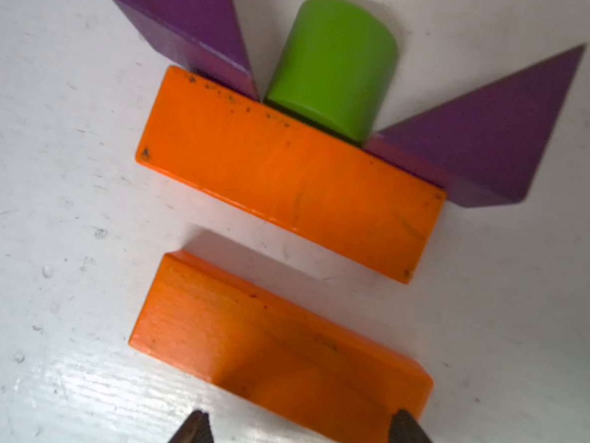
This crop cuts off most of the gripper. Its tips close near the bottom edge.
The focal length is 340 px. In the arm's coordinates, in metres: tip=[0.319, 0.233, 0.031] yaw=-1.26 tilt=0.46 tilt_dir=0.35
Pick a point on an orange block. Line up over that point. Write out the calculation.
Orange block: at (290, 173)
Going straight down, the gripper lands at: (301, 416)
Offset right in the picture ≈ -0.003 m
Offset up in the picture ≈ 0.068 m
Picture right, in the arm's axes = (cos(yaw), sin(yaw)) = (cos(-1.26), sin(-1.26)) = (0.306, -0.952)
Picture up, in the arm's axes = (-sin(yaw), cos(yaw)) = (0.952, 0.306)
Move = offset right · picture right + offset up · picture up = -0.003 · (0.306, -0.952) + 0.068 · (0.952, 0.306) = (0.064, 0.024) m
Goal = tip + move = (0.319, 0.233) + (0.064, 0.024) = (0.383, 0.257) m
Length of the move = √(0.064² + 0.024²) = 0.068 m
Lined up before moving (within 0.02 m)? 0.068 ≥ 0.02, so no
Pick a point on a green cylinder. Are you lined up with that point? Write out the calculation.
Green cylinder: at (334, 62)
Going straight down, the gripper lands at: (301, 416)
Offset right in the picture ≈ 0.009 m
Offset up in the picture ≈ 0.097 m
Picture right, in the arm's axes = (cos(yaw), sin(yaw)) = (cos(-1.26), sin(-1.26)) = (0.306, -0.952)
Picture up, in the arm's axes = (-sin(yaw), cos(yaw)) = (0.952, 0.306)
Move = offset right · picture right + offset up · picture up = 0.009 · (0.306, -0.952) + 0.097 · (0.952, 0.306) = (0.095, 0.021) m
Goal = tip + move = (0.319, 0.233) + (0.095, 0.021) = (0.414, 0.254) m
Length of the move = √(0.095² + 0.021²) = 0.097 m
Lined up (within 0.02 m)? 0.097 ≥ 0.02, so no
